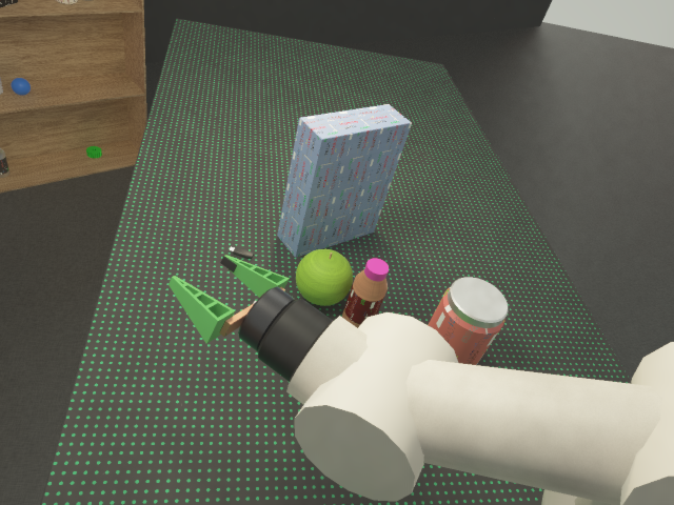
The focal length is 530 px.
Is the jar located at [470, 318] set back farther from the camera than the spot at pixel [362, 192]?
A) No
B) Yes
A) No
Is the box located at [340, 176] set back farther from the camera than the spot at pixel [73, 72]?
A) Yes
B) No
B) No
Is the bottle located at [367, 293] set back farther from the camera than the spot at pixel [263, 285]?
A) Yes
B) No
A) Yes
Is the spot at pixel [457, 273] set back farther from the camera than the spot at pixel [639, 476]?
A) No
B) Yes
B) Yes
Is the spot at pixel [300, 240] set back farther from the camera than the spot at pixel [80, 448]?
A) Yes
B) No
A) Yes
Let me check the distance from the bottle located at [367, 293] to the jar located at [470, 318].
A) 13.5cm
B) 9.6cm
A) 13.5cm
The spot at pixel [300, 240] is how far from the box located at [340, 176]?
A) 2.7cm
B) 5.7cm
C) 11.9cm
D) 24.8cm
C) 11.9cm
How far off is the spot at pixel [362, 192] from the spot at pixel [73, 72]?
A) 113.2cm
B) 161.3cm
B) 161.3cm
